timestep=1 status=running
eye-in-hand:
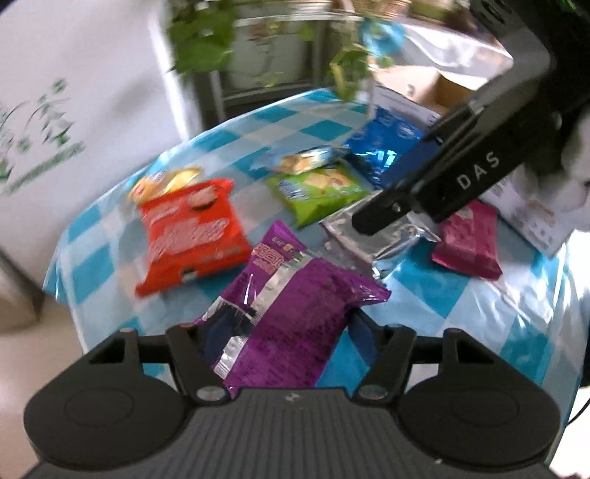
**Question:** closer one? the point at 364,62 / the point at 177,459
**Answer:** the point at 177,459

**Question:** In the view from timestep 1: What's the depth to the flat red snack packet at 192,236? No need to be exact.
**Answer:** 0.20 m

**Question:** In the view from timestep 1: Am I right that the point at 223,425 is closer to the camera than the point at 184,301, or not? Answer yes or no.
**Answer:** yes

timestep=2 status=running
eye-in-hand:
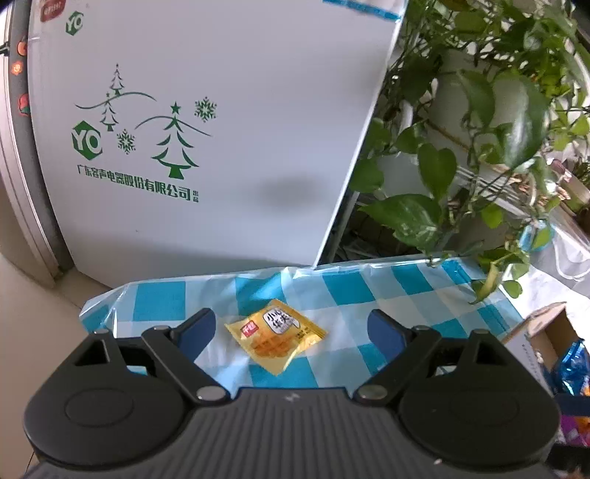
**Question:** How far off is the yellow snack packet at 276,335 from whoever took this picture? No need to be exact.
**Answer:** 0.24 m

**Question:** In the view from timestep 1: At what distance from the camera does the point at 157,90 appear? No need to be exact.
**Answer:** 0.29 m

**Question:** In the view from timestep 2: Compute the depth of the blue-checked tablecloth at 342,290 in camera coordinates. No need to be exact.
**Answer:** 0.32 m

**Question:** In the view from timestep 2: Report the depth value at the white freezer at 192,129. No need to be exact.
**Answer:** 0.24 m

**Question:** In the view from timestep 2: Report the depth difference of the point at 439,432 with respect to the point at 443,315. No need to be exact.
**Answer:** -0.28 m

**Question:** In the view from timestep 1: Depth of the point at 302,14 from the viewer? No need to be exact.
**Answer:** 0.29 m

